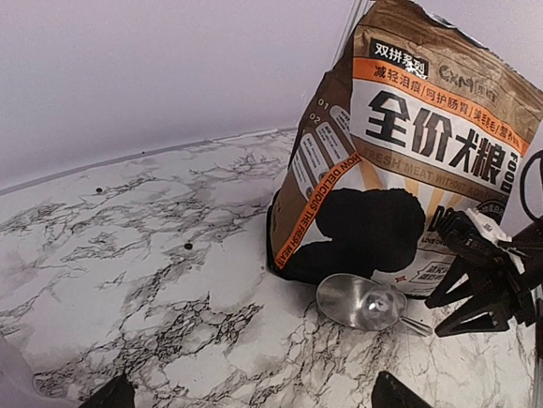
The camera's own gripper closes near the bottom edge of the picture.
I'm trying to aim at the bag located at x=418, y=126 — tell me the sideways and up/down shift. In metres, please. Tell me briefly.
Approximately 0.144 metres right and 0.071 metres up.

How far do I shift left or right to line up with the scoop, in metres? Tell me briefly.
About 0.113 metres right, I think.

how far till the fingertips are even with the bag located at x=418, y=126
In metres, please. Tell me briefly.
Looks like 0.188 metres.

